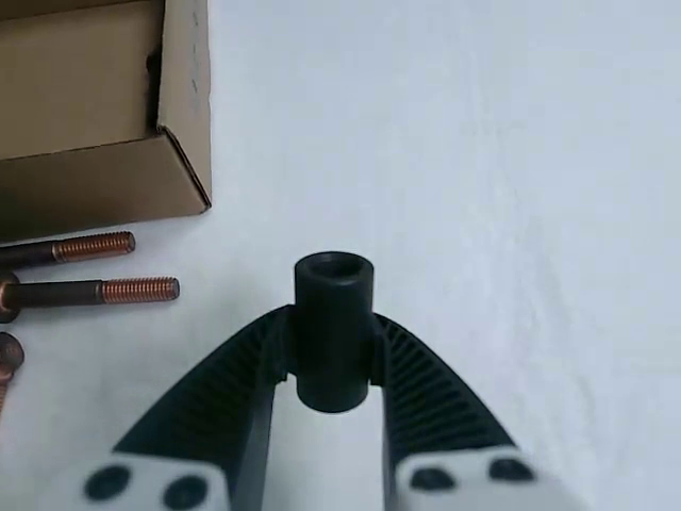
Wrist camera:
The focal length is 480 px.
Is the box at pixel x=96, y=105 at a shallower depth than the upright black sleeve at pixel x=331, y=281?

no

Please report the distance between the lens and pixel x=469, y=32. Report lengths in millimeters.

That's 239 mm.

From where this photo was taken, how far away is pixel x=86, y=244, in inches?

Pixel x=86, y=244 sits about 7.6 in away.

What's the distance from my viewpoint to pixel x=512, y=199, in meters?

Approximately 0.199 m.

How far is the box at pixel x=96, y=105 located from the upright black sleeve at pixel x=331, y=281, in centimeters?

Looks like 18.3 cm.

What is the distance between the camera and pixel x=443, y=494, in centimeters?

Depth: 7.2 cm.

